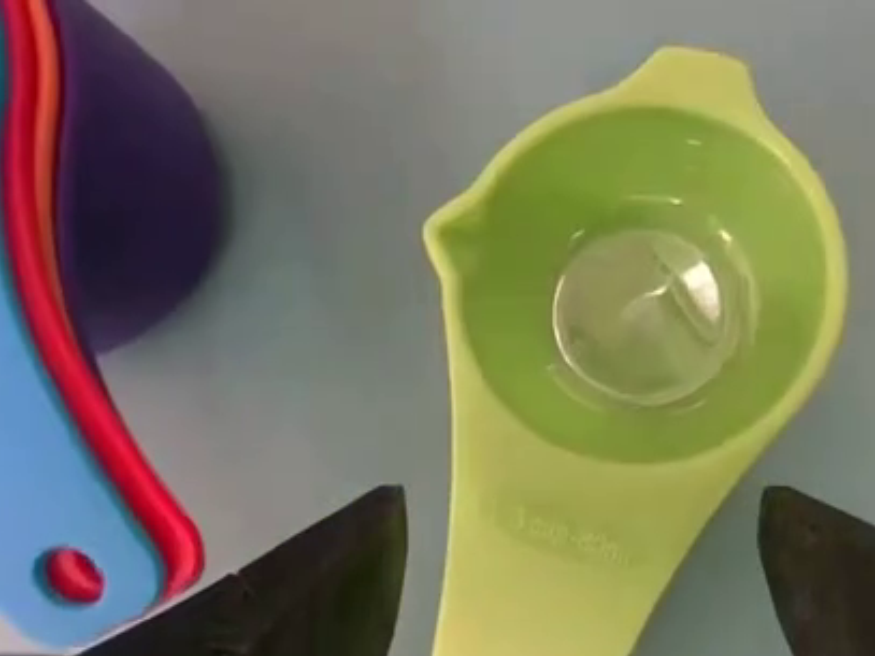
Operator: Whether the glossy lime-green plastic measuring cup at column 656, row 323 is to the gripper's right. Reply YES or NO.
Robot: YES
Operator: Estimate how much forward motion is left before the fingertips draw level with the glossy lime-green plastic measuring cup at column 656, row 323.
Robot: Along the tool axis, the glossy lime-green plastic measuring cup at column 656, row 323 sits beyond the tool tip by 4.2 centimeters.
